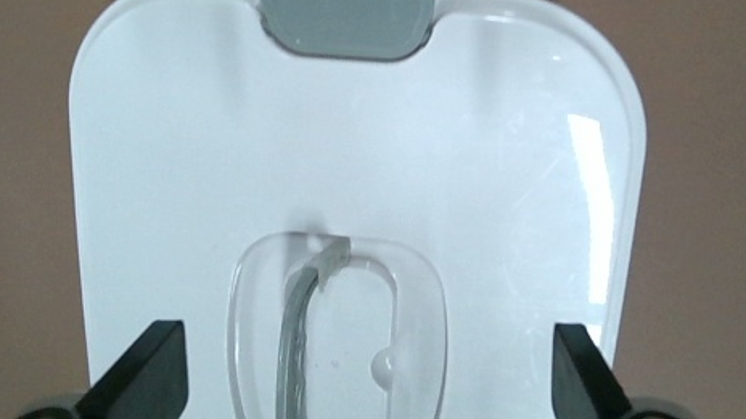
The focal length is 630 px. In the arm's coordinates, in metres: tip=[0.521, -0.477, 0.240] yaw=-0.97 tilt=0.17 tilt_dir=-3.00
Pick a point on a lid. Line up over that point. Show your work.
Lid: at (405, 201)
Spot straight below the gripper: (400, 218)
Gap right in the image ≈ 0.002 m
Gap up in the image ≈ 0.007 m
Image right, in the arm's axes = (cos(yaw), sin(yaw)) = (cos(-0.97), sin(-0.97)) = (0.565, -0.825)
Image up, in the arm's axes = (-sin(yaw), cos(yaw)) = (0.825, 0.565)
Move = gap right × image right + gap up × image up = 0.002 × (0.565, -0.825) + 0.007 × (0.825, 0.565) = (0.007, 0.002) m
New position = tip + move = (0.521, -0.477) + (0.007, 0.002) = (0.528, -0.475) m
Distance to move = √(0.007² + 0.002²) = 0.007 m
Lined up before the move (within 0.02 m)? 0.007 < 0.02, so yes
